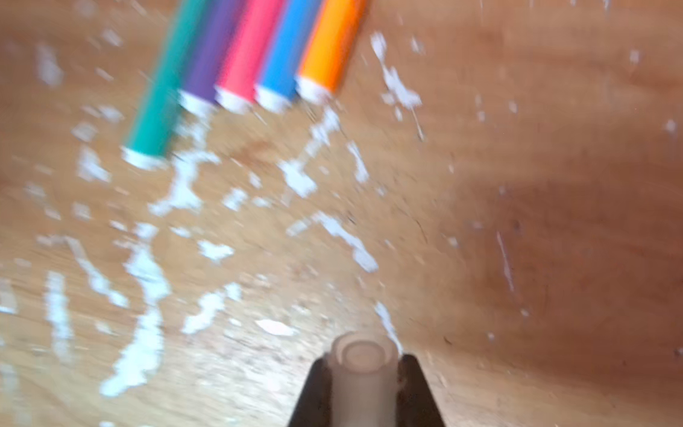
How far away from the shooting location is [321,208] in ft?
0.563

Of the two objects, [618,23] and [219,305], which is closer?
[618,23]

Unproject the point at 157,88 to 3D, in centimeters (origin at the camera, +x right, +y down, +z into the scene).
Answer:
(-7.9, -5.1, 17.3)

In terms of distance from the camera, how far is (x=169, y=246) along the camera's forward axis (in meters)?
0.189

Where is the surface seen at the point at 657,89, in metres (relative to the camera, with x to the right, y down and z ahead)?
(0.118, -0.043, 0.139)

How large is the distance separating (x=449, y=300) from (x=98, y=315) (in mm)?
155

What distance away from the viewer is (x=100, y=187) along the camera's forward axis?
7.73 inches

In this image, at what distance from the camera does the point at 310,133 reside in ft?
0.563

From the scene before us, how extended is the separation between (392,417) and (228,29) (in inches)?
5.80

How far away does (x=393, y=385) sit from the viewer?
94 millimetres

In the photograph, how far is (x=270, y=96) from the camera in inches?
6.45

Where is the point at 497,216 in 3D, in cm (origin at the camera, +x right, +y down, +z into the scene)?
(6.0, 0.1, 15.5)

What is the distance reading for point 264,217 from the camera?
177 mm

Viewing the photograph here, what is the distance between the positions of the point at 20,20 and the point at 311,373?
0.758 ft

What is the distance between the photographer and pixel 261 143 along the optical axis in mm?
177

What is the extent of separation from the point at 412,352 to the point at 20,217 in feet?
0.632

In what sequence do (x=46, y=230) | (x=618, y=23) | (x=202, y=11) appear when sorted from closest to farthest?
(x=618, y=23)
(x=202, y=11)
(x=46, y=230)

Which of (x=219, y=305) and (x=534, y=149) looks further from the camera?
(x=219, y=305)

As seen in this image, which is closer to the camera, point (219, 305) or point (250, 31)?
point (250, 31)

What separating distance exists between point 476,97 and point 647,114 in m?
0.062

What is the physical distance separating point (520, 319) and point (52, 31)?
0.249 metres

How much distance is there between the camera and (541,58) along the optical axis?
0.486 feet

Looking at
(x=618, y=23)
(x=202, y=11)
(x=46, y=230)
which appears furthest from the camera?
(x=46, y=230)
